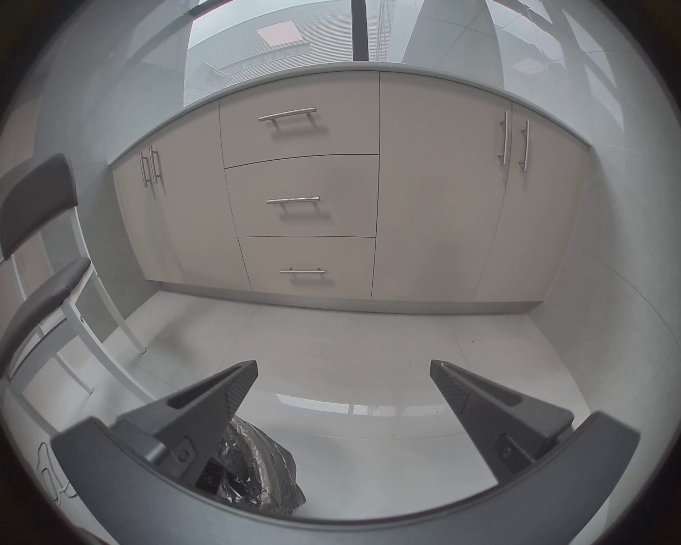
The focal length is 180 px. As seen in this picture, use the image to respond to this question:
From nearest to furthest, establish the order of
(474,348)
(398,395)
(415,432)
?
(415,432)
(398,395)
(474,348)

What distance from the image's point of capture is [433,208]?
448 mm

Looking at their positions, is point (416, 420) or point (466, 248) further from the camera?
point (466, 248)

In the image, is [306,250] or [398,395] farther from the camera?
[306,250]

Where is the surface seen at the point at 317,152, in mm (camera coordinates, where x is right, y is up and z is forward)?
(-58, 307, 413)

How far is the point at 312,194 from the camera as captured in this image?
471 mm

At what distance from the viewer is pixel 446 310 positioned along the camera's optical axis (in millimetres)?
681

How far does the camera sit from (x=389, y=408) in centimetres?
40.3

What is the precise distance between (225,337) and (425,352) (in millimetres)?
725

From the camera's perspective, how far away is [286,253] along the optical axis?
57.5 centimetres

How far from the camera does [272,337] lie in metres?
0.62

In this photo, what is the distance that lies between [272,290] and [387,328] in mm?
450

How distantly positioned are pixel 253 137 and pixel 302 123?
0.469ft

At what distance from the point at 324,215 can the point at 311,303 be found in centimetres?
38.1

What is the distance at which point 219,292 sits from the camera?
78.3cm

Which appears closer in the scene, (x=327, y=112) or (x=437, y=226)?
(x=327, y=112)

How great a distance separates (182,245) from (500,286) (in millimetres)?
1238

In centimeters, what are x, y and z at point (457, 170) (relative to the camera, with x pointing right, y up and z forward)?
(30.4, 26.7, 38.7)

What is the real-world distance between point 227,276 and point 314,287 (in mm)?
360

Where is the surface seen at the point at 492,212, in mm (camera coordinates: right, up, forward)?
(440, 175, 422)

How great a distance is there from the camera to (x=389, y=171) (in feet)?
1.37

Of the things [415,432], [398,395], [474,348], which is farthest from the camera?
[474,348]

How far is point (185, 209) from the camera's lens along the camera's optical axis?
0.53 metres
